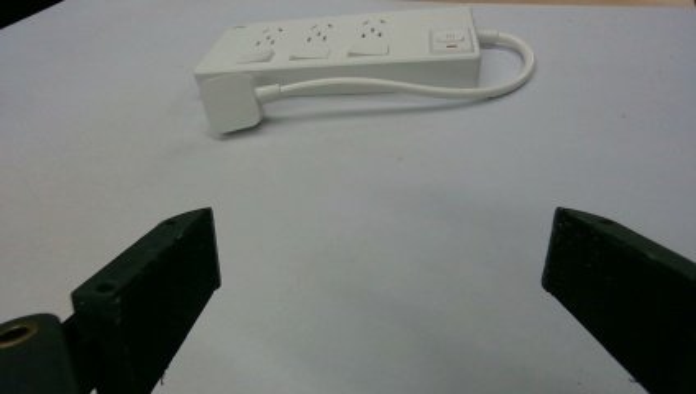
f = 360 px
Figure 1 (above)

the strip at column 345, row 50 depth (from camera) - 0.263 m
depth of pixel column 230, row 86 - 0.234 m
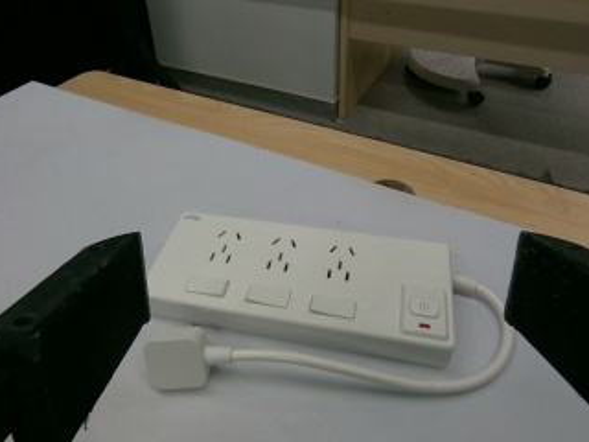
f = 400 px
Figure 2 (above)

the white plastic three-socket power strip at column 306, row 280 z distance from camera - 0.280 m
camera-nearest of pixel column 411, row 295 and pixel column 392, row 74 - Pixel column 411, row 295
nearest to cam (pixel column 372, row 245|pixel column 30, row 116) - Pixel column 372, row 245
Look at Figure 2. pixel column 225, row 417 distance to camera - 0.241 m
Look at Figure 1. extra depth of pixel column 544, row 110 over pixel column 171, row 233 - 0.148 m
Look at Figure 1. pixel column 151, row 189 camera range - 0.224 m
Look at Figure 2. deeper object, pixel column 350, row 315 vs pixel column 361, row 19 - Pixel column 361, row 19
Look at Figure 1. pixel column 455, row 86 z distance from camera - 0.249 m
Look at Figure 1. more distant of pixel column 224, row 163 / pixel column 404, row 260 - Pixel column 224, row 163
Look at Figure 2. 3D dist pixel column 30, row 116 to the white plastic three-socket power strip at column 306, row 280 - 0.463 m
